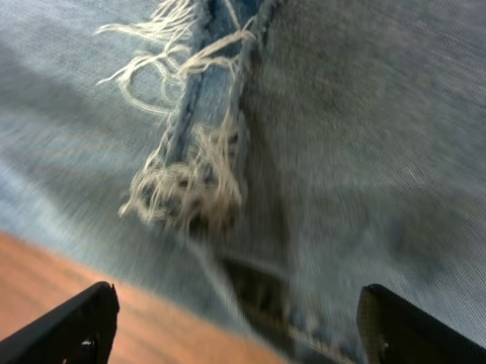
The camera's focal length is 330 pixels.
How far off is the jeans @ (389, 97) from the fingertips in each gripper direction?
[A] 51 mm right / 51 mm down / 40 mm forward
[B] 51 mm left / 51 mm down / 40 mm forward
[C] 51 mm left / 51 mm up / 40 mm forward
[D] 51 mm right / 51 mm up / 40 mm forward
[D] 51 mm right / 51 mm up / 40 mm forward
